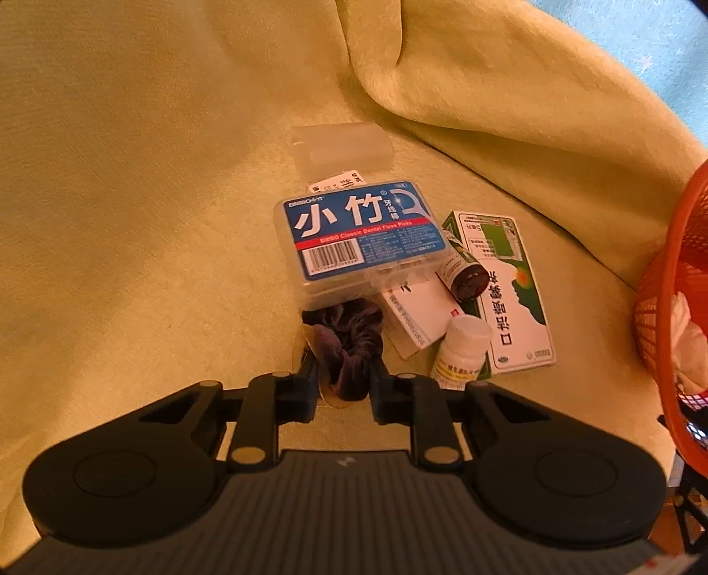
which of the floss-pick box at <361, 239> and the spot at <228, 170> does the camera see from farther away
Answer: spot at <228, 170>
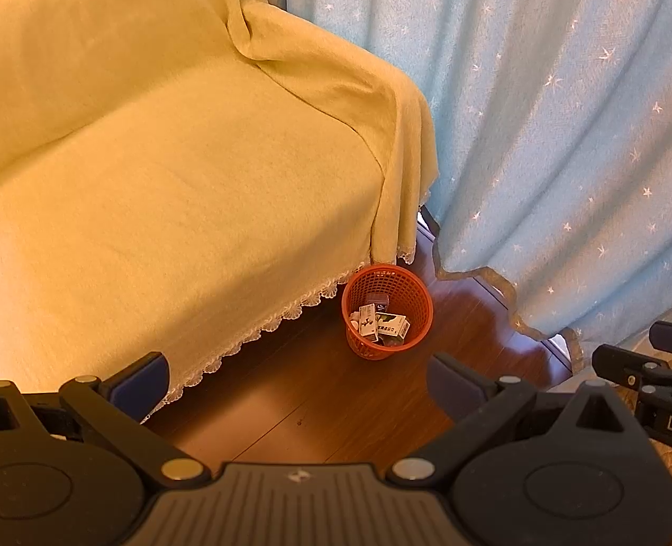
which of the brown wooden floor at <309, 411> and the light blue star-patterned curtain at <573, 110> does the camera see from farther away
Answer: brown wooden floor
